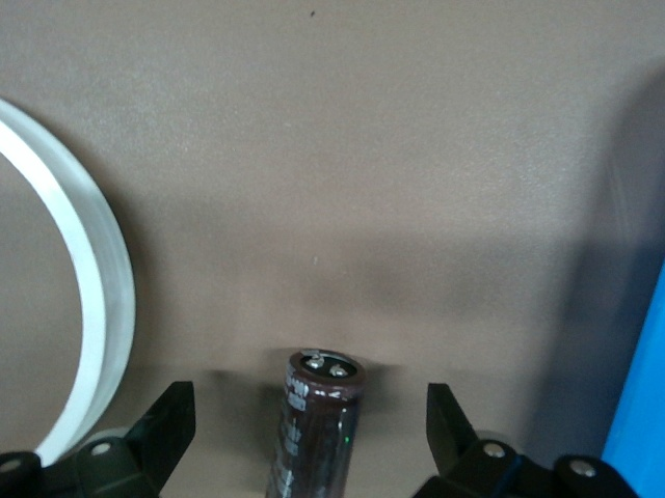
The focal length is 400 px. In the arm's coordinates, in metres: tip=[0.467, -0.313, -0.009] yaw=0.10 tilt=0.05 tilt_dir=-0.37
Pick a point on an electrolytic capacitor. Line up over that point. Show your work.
Electrolytic capacitor: at (314, 437)
Going straight down, the gripper lands at: (310, 405)
Offset right in the picture ~ 0.001 m
Offset up in the picture ~ 0.005 m (measured parallel to the ground, though from here the point appears below the landing spot)
Picture right, in the arm's axes = (cos(yaw), sin(yaw)) = (cos(0.10), sin(0.10)) = (0.995, 0.100)
Picture up, in the arm's axes = (-sin(yaw), cos(yaw)) = (-0.100, 0.995)
Move = offset right * picture right + offset up * picture up = 0.001 * (0.995, 0.100) + 0.005 * (-0.100, 0.995) = (0.000, 0.005) m
Goal = tip + move = (0.467, -0.313) + (0.000, 0.005) = (0.467, -0.308) m
Distance to move = sqrt(0.000**2 + 0.005**2) = 0.005 m
Lined up to begin with (within 0.02 m)? 0.005 < 0.02, so yes
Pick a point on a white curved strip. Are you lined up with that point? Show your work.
White curved strip: at (99, 281)
Going straight down, the gripper lands at: (310, 405)
Offset right in the picture ~ -0.065 m
Offset up in the picture ~ 0.059 m
Picture right, in the arm's axes = (cos(yaw), sin(yaw)) = (cos(0.10), sin(0.10)) = (0.995, 0.100)
Picture up, in the arm's axes = (-sin(yaw), cos(yaw)) = (-0.100, 0.995)
Move = offset right * picture right + offset up * picture up = -0.065 * (0.995, 0.100) + 0.059 * (-0.100, 0.995) = (-0.071, 0.052) m
Goal = tip + move = (0.467, -0.313) + (-0.071, 0.052) = (0.396, -0.261) m
Distance to move = sqrt((-0.071)**2 + 0.052**2) = 0.088 m
Lined up (within 0.02 m)? 0.088 >= 0.02, so no
